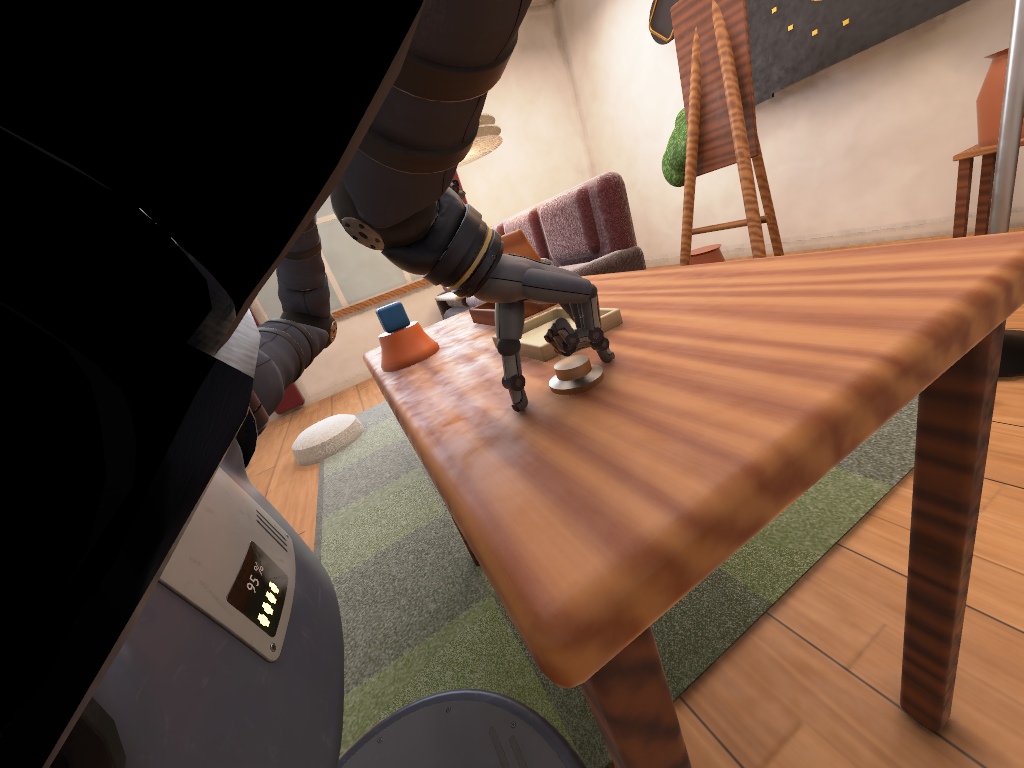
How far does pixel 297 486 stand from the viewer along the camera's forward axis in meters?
2.333

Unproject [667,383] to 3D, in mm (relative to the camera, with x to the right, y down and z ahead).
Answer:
(132, 0, 320)

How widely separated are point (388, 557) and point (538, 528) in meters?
1.439

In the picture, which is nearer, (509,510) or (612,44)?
(509,510)

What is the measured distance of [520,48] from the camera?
14.640 feet

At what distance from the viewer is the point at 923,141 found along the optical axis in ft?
8.259

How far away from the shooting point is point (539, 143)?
188.23 inches

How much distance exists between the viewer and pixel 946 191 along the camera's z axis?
252.6cm

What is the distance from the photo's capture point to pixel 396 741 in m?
0.615

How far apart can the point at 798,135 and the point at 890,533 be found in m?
3.503

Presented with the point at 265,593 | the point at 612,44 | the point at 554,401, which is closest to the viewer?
the point at 265,593

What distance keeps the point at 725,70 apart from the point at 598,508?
287.0cm

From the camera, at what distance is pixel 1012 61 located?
3.526 feet

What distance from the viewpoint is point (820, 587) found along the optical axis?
87.1cm

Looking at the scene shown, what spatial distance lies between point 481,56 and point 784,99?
4.257 meters

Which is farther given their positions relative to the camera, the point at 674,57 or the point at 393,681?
the point at 674,57

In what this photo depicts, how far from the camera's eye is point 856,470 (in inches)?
43.75

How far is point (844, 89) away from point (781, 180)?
2.220 feet

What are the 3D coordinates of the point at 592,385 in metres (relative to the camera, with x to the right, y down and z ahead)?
(0.077, 0.001, 0.361)

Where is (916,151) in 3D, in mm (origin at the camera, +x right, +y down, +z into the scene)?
(2746, -1578, 2563)

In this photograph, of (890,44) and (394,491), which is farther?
(890,44)

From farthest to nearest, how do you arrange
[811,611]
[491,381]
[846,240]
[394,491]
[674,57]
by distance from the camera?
[674,57]
[846,240]
[394,491]
[811,611]
[491,381]

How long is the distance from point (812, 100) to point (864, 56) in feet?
1.133
